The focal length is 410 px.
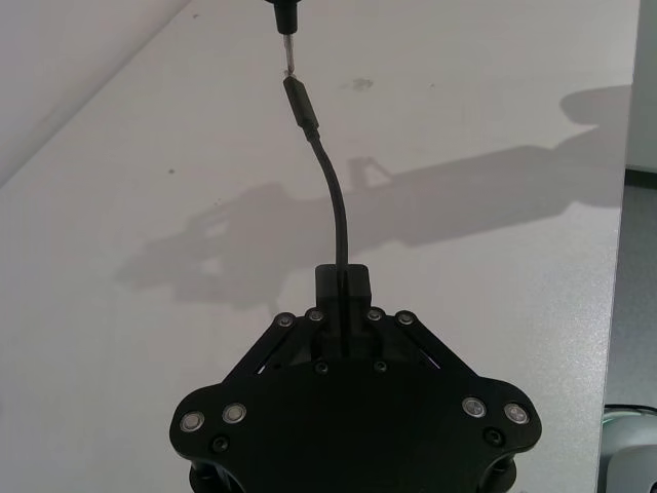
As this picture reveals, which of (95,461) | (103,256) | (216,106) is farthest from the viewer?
(216,106)

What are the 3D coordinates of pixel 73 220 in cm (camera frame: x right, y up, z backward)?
(-23.7, 2.6, -37.4)

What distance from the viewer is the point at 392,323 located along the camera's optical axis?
0.15 meters

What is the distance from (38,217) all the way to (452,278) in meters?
0.38

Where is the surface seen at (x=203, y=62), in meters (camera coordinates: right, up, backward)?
(-0.159, 0.239, -0.516)

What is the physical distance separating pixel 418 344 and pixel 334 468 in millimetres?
63

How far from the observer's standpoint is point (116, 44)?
1.817 feet

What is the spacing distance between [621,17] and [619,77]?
96 millimetres

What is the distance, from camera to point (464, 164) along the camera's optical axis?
0.30 m

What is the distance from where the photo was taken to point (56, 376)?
0.29 m

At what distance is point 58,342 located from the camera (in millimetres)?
304

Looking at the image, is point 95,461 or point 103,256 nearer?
point 95,461

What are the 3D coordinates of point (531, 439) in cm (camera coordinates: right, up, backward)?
(5.0, -4.7, -9.8)

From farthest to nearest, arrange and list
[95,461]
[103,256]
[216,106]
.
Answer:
[216,106] > [103,256] > [95,461]

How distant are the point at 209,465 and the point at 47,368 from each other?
0.27 meters

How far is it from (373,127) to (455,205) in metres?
0.12

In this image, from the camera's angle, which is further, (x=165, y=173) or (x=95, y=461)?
(x=165, y=173)

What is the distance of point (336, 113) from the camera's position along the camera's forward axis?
37.7cm

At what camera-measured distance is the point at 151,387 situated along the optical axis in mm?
268

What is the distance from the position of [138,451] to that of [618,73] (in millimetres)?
453

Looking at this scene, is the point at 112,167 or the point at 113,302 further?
the point at 112,167

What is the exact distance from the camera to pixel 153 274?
0.32m

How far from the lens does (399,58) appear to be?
1.343ft
